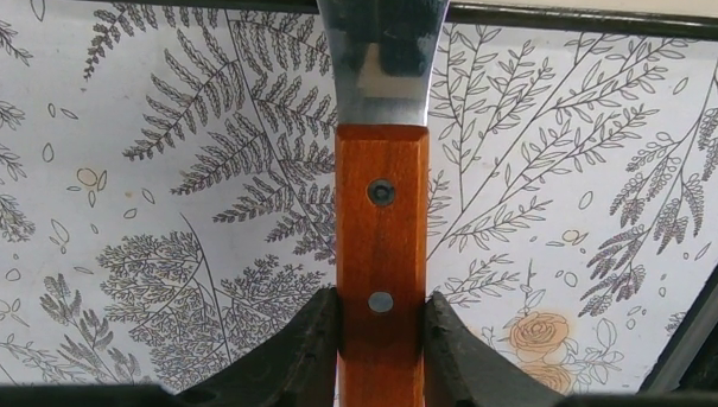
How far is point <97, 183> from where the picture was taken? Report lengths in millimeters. Close to 190 mm.
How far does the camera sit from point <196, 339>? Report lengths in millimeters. Looks like 239 mm.
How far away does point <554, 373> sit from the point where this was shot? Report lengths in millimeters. About 239 mm.
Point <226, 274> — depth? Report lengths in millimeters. I'd estimate 213 mm.
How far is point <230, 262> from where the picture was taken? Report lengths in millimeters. 209 mm.
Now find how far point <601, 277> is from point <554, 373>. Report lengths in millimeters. About 65 mm, straight-line.
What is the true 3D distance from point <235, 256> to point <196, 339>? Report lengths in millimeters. About 59 mm.
